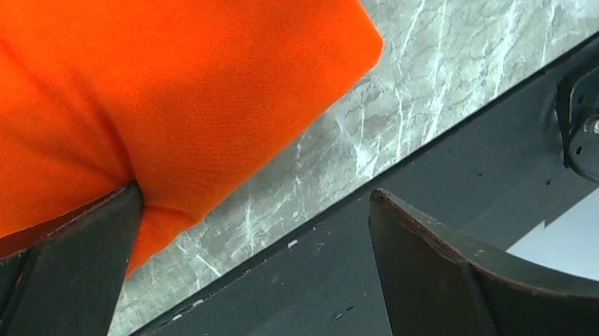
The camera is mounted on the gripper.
[request] Is the separation between the orange fabric @ (156, 42) and the tool tip below 5 cm? Format: JSON
[reply] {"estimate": false}
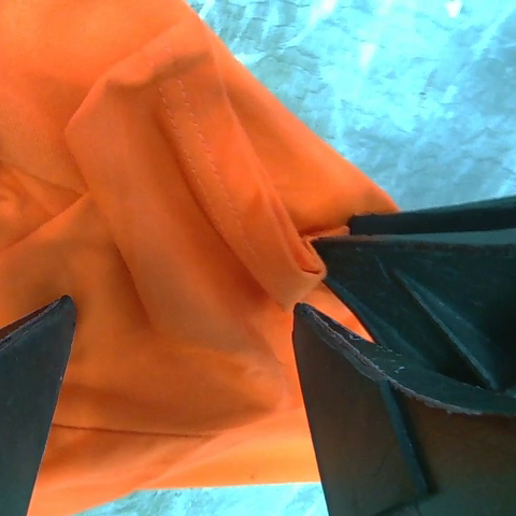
[request] Is the separation between the orange fabric @ (84, 149) and the tool tip below 3 cm? Format: JSON
[reply] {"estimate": false}
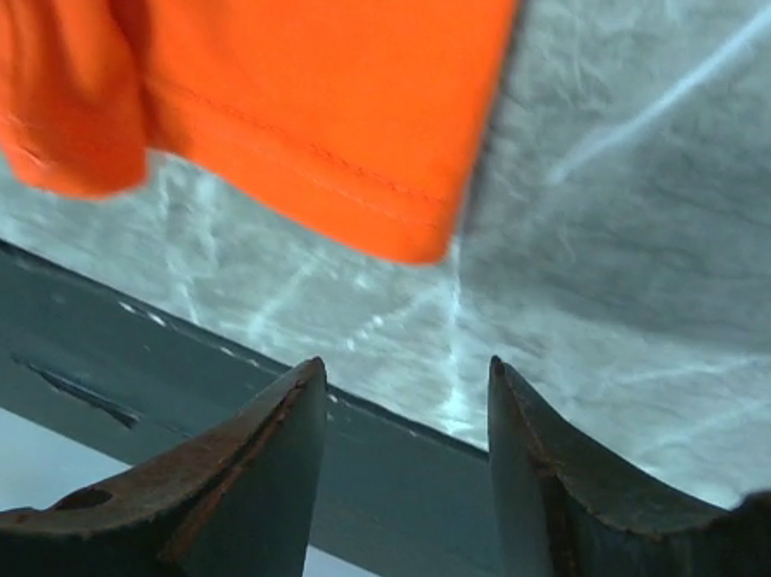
[request] Is the separation between the orange cloth @ (298, 37) and the tool tip below 10 cm? Format: JSON
[reply] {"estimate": true}
